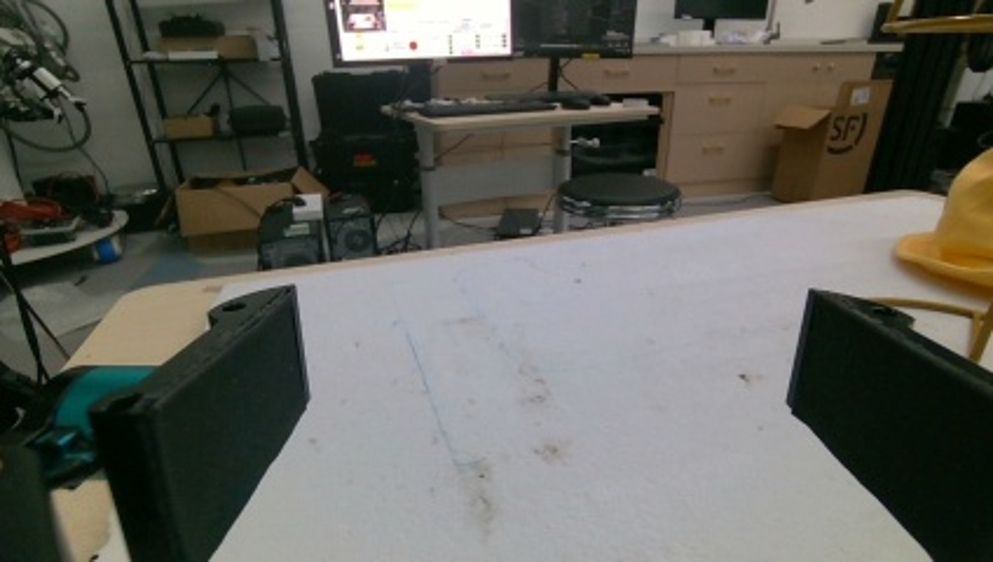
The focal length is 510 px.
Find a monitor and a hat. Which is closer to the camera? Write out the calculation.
Monitor: pixel (408, 31), depth ≈ 163.7 cm
Hat: pixel (954, 251), depth ≈ 42.6 cm
Depths: 42.6 < 163.7
Closer to the camera: hat
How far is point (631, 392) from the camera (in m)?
0.277
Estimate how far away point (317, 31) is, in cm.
280.5
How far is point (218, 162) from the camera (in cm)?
287.3
